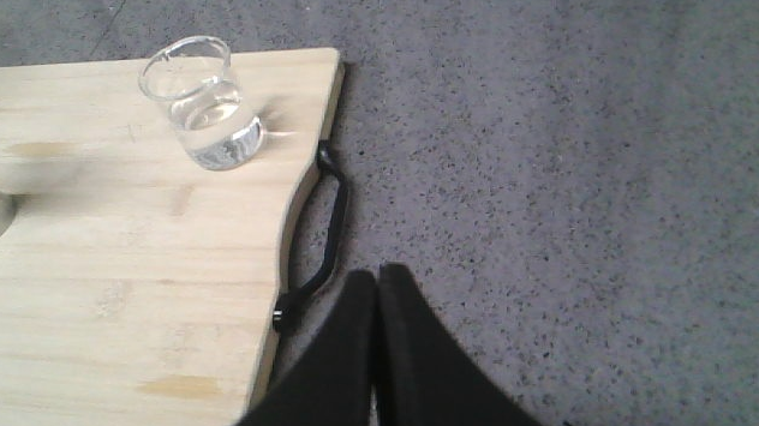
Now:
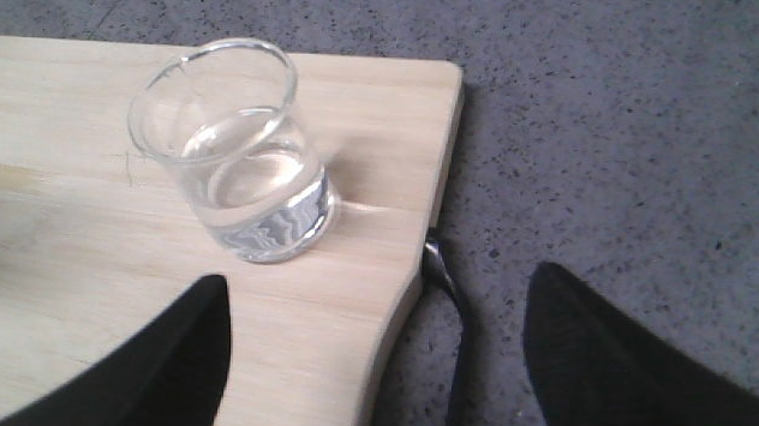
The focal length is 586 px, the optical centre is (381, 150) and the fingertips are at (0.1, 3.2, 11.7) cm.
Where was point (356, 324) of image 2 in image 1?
[278, 190]
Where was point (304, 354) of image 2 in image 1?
[249, 208]
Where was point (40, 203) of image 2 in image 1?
[75, 160]
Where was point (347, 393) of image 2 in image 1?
[274, 221]
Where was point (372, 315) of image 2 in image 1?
[287, 184]
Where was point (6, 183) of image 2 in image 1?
[50, 152]
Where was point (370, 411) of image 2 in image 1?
[290, 233]
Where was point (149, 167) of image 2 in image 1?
[145, 130]
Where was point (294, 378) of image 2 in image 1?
[245, 220]
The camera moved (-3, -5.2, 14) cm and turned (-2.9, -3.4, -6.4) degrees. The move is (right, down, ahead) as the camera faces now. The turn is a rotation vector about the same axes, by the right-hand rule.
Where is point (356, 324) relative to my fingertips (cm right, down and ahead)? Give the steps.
In image 1: (278, 190)
Lens distortion: small
With the camera's turn undone = (278, 190) rotated by (2.9, 3.4, 6.4) degrees = (311, 150)
Shift in y = 150 - 324 = -174 px
Pixels from centre = 150 - 150 = 0 px
Depth = (focal length × move down - pixels from centre × move ahead) / shift = (586 × (-5.2) - 0 × 14) / (-174) = (-3047.2 - 0) / (-174) = -3047.2 / (-174) = 17.5 cm
Right of the camera = (x - centre x) × depth / focal length = (356 - 381) × 17.5 / 586 = -0.7 cm
Down from the camera = (y - centre y) × depth / focal length = (324 - 150) × 17.5 / 586 = 5.2 cm
From the fingertips = (right, down, depth) - fingertips = (-0.7, 5.2, 17.5) - (0.1, 3.2, 11.7) = (-0.8, 2.0, 5.8) cm
Between the fingers? no
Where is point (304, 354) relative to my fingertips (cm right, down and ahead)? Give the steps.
In image 1: (249, 208)
Lens distortion: small
With the camera's turn undone = (249, 208) rotated by (2.9, 3.4, 6.4) degrees = (281, 165)
Shift in y = 165 - 354 = -189 px
Pixels from centre = 165 - 150 = 15 px
Depth = (focal length × move down - pixels from centre × move ahead) / shift = (586 × (-5.2) - 15 × 14) / (-189) = (-3047.2 - 210) / (-189) = -3257.2 / (-189) = 17.2 cm
Right of the camera = (x - centre x) × depth / focal length = (304 - 381) × 17.2 / 586 = -2.3 cm
Down from the camera = (y - centre y) × depth / focal length = (354 - 150) × 17.2 / 586 = 6.0 cm
From the fingertips = (right, down, depth) - fingertips = (-2.3, 6.0, 17.2) - (0.1, 3.2, 11.7) = (-2.4, 2.8, 5.5) cm
Between the fingers? no
